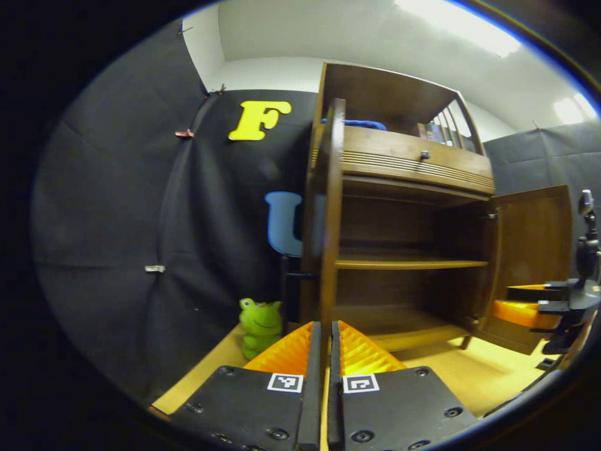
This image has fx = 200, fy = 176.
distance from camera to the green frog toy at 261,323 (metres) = 0.507
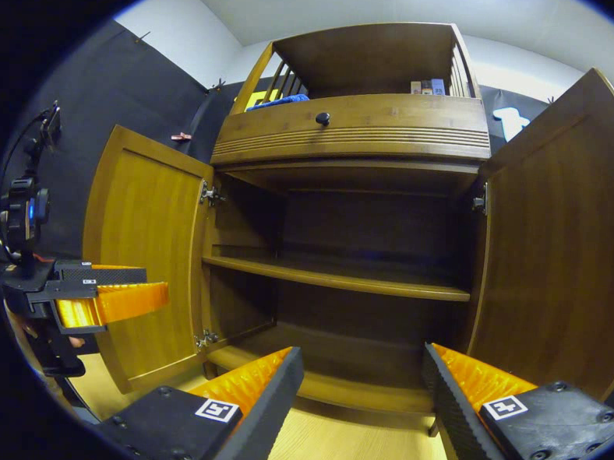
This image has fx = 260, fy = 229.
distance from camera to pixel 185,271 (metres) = 0.484
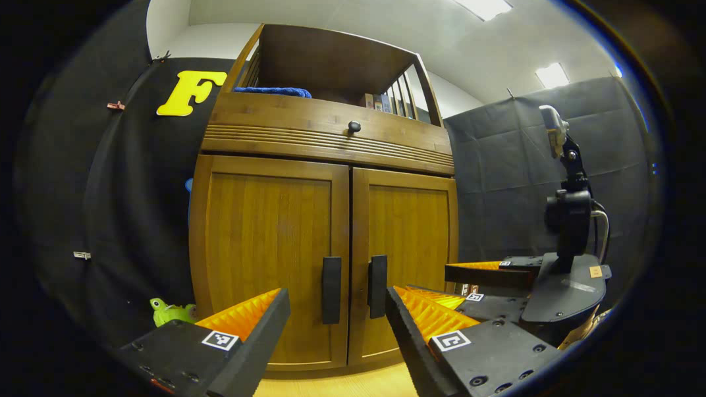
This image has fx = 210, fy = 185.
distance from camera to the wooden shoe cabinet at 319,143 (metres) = 0.383
